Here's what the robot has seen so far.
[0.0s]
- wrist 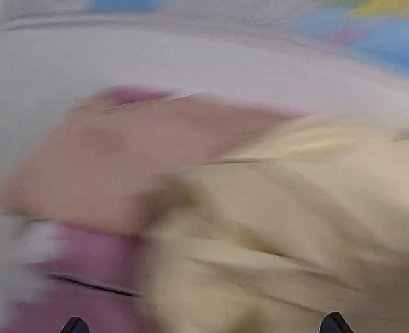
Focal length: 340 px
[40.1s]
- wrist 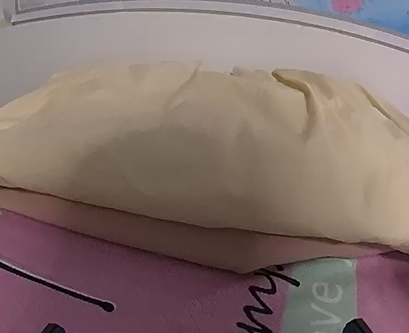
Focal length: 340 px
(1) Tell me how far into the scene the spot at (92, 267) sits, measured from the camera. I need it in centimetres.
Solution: The depth of the spot at (92, 267) is 20.5 cm.
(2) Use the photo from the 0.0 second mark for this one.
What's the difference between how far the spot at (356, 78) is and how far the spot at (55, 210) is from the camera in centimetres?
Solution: The spot at (356, 78) is more remote from the camera than the spot at (55, 210) by 15.7 cm.
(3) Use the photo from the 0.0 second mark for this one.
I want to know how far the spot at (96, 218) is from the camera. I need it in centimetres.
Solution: The estimated depth of the spot at (96, 218) from the camera is 25.0 cm.
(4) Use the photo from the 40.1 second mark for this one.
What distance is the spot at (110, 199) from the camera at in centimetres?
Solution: The z-distance from the camera to the spot at (110, 199) is 20.3 cm.
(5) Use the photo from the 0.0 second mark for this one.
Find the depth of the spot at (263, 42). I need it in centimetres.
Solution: The distance from the camera to the spot at (263, 42) is 40.4 cm.
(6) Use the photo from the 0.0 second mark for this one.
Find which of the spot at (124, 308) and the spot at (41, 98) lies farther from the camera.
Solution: Between the spot at (124, 308) and the spot at (41, 98), the one lying at greater depth is the spot at (41, 98).
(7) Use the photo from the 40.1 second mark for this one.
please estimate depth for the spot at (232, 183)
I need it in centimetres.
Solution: The spot at (232, 183) is at a depth of 19.2 cm.
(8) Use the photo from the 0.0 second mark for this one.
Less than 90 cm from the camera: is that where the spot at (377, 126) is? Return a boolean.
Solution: true
